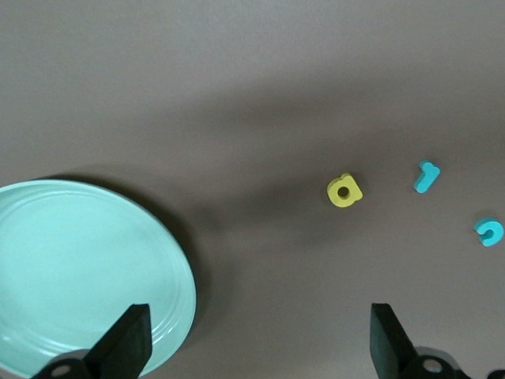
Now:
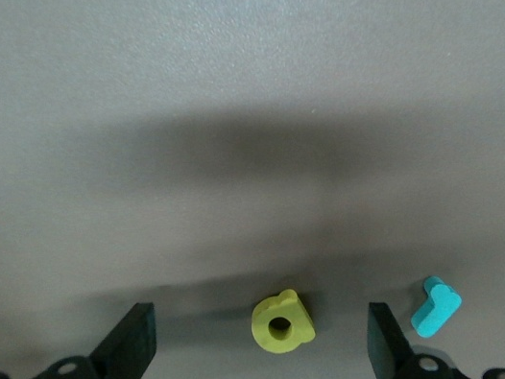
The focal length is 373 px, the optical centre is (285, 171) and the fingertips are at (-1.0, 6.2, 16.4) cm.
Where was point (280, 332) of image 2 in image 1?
[343, 195]
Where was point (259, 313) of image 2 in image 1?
[331, 185]
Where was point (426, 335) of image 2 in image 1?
[422, 191]
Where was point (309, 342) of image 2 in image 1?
[359, 199]
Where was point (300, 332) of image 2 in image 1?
[355, 194]
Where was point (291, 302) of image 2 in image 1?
[348, 178]
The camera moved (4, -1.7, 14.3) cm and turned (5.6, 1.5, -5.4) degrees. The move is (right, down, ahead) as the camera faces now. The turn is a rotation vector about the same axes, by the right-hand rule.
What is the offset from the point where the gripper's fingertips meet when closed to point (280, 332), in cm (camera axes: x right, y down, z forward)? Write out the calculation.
Same point in image 1: (343, 195)
Lens distortion: small
With the camera's turn undone = (343, 195) rotated by (-5.6, -1.5, 5.4) degrees = (329, 237)
Shift in y = 237 - 332 = -95 px
Pixels from centre = 237 - 171 = 66 px
Depth = (focal length × move down - pixels from centre × move ahead) / shift = (373 × (-1.7) - 66 × 14.3) / (-95) = (-634.1 - 943.8) / (-95) = -1577.9 / (-95) = 16.6 cm
Right of the camera = (x - centre x) × depth / focal length = (280 - 285) × 16.6 / 373 = -0.2 cm
Down from the camera = (y - centre y) × depth / focal length = (332 - 171) × 16.6 / 373 = 7.2 cm
Offset = (right, down, depth) - fingertips = (-0.2, 7.2, 16.6) - (-1.0, 6.2, 16.4) = (0.8, 1.0, 0.2) cm
If I closed now, would that point be between the fingertips? maybe
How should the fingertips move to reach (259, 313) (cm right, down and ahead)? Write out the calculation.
Same point in image 1: (331, 185)
Lens distortion: small
With the camera's turn undone = (331, 185) rotated by (-5.6, -1.5, 5.4) degrees = (318, 225)
Shift in y = 225 - 313 = -88 px
Pixels from centre = 225 - 171 = 54 px
Depth = (focal length × move down - pixels from centre × move ahead) / shift = (373 × (-1.7) - 54 × 14.3) / (-88) = (-634.1 - 772.2) / (-88) = -1406.3 / (-88) = 16.0 cm
Right of the camera = (x - centre x) × depth / focal length = (259 - 285) × 16.0 / 373 = -1.1 cm
Down from the camera = (y - centre y) × depth / focal length = (313 - 171) × 16.0 / 373 = 6.1 cm
Offset = (right, down, depth) - fingertips = (-1.1, 6.1, 16.0) - (-1.0, 6.2, 16.4) = (-0.1, -0.1, -0.4) cm
If I closed now, would that point be between the fingertips? yes
